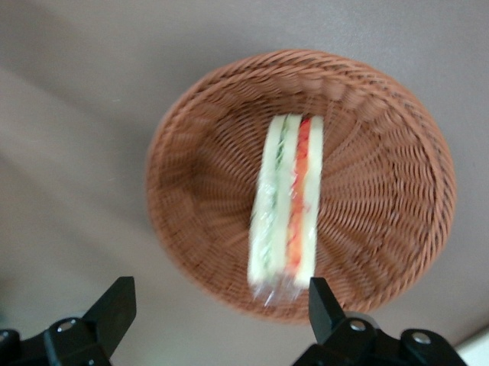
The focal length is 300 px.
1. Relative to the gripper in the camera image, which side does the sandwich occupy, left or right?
right
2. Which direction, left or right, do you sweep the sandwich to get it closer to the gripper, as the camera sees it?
left
